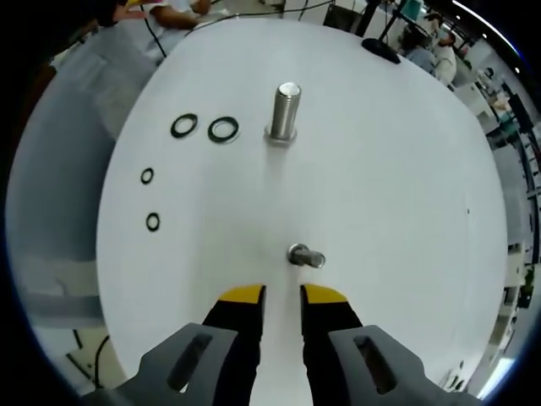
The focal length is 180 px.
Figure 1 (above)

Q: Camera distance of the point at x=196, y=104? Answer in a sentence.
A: In camera coordinates, the point at x=196, y=104 has a depth of 0.176 m.
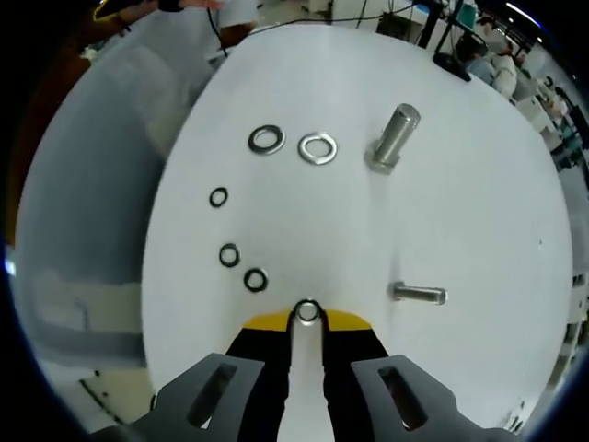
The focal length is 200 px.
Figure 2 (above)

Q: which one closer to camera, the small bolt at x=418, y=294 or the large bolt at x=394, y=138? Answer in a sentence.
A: In the comparison between the small bolt at x=418, y=294 and the large bolt at x=394, y=138, the closer to the camera is the small bolt.
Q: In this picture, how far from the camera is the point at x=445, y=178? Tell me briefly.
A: The point at x=445, y=178 is at a depth of 0.161 m.
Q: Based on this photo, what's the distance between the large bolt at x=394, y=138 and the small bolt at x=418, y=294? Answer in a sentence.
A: The distance from the large bolt at x=394, y=138 to the small bolt at x=418, y=294 is 0.110 m.
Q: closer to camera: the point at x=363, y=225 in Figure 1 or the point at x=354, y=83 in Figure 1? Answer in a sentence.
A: The nearer to the camera, of the point at x=363, y=225 in Figure 1 and the point at x=354, y=83 in Figure 1, is the point at x=363, y=225 in Figure 1.
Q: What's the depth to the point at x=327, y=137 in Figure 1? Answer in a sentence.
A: From the look of it, the point at x=327, y=137 in Figure 1 is 0.179 m from the camera.
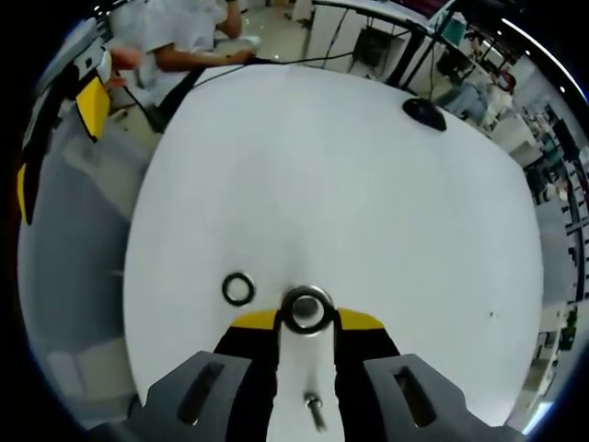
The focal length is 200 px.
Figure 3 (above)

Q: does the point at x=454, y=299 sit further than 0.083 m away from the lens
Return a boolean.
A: True
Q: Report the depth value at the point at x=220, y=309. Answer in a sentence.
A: The photo places the point at x=220, y=309 at a depth of 0.173 m.
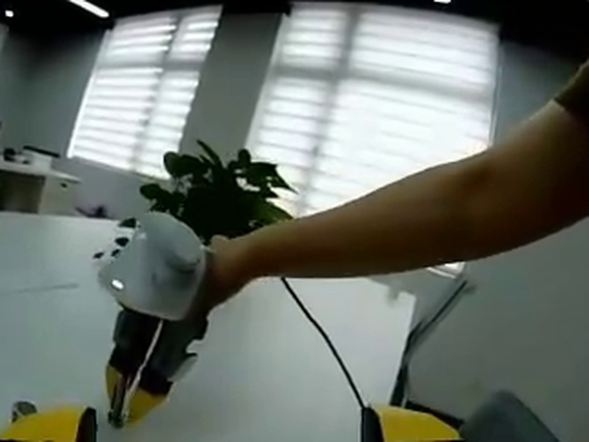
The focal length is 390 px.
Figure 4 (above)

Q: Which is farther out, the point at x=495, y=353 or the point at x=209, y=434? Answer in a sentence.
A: Measured from the camera, the farther of the point at x=495, y=353 and the point at x=209, y=434 is the point at x=495, y=353.
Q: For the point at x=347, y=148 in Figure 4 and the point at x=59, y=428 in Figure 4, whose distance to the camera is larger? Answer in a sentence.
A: Looking at the point at x=347, y=148 in Figure 4 and the point at x=59, y=428 in Figure 4, the one further back is the point at x=347, y=148 in Figure 4.
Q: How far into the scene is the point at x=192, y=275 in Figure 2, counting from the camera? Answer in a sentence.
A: The camera's distance to the point at x=192, y=275 in Figure 2 comes out to 0.142 m.
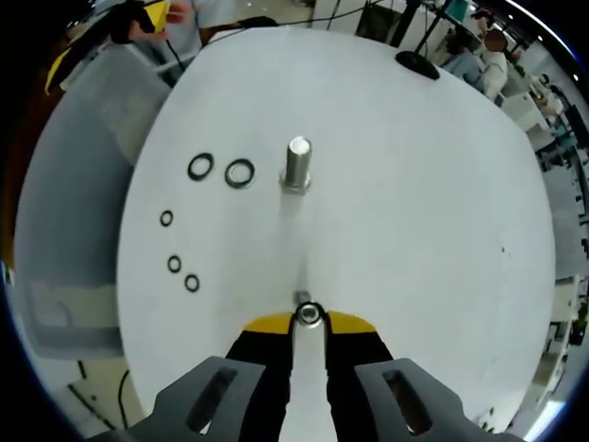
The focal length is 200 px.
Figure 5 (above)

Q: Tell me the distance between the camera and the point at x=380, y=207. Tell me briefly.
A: The point at x=380, y=207 is at a depth of 0.203 m.
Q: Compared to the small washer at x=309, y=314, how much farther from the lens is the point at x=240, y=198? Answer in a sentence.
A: Along the depth axis, the point at x=240, y=198 lies beyond the small washer at x=309, y=314 by 0.083 m.
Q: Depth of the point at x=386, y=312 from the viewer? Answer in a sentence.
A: The range from the camera to the point at x=386, y=312 is 0.178 m.
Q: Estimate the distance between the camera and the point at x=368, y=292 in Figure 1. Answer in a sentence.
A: From where the picture was taken, the point at x=368, y=292 in Figure 1 is about 0.148 m away.
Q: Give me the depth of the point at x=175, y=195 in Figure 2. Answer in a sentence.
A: From the lens, the point at x=175, y=195 in Figure 2 is about 0.160 m away.
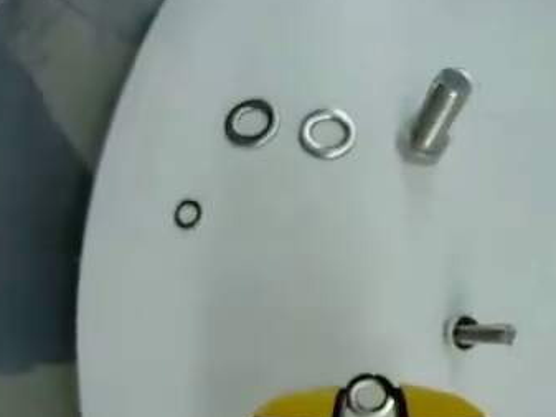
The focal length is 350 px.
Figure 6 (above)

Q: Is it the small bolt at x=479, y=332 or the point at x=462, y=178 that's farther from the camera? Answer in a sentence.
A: When the small bolt at x=479, y=332 and the point at x=462, y=178 are compared by camera distance, the farther is the point at x=462, y=178.
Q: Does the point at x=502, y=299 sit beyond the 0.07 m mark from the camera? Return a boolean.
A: True
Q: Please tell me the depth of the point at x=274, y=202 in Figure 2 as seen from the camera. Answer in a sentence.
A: Measured from the camera, the point at x=274, y=202 in Figure 2 is 0.156 m away.
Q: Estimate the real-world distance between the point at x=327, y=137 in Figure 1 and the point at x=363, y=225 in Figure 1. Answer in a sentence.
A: Going straight from the point at x=327, y=137 in Figure 1 to the point at x=363, y=225 in Figure 1 covers 0.100 m.
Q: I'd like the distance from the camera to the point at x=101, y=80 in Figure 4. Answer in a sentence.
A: The point at x=101, y=80 in Figure 4 is at a depth of 3.766 m.
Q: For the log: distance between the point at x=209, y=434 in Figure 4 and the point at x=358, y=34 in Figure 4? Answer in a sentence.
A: Going straight from the point at x=209, y=434 in Figure 4 to the point at x=358, y=34 in Figure 4 covers 2.870 m.
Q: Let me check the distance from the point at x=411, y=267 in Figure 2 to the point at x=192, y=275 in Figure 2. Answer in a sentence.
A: The distance separating the point at x=411, y=267 in Figure 2 and the point at x=192, y=275 in Figure 2 is roughly 0.182 m.
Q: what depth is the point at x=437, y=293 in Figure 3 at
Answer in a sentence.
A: From the lens, the point at x=437, y=293 in Figure 3 is about 0.201 m away.
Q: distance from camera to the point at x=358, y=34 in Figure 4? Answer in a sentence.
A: The distance between the lens and the point at x=358, y=34 in Figure 4 is 2.639 m.
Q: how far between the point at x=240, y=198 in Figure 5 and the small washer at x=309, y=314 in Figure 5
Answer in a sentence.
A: The 3D distance between the point at x=240, y=198 in Figure 5 and the small washer at x=309, y=314 in Figure 5 comes to 0.132 m.
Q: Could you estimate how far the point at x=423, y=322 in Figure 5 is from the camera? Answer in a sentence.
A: The camera sees the point at x=423, y=322 in Figure 5 at a depth of 0.175 m.
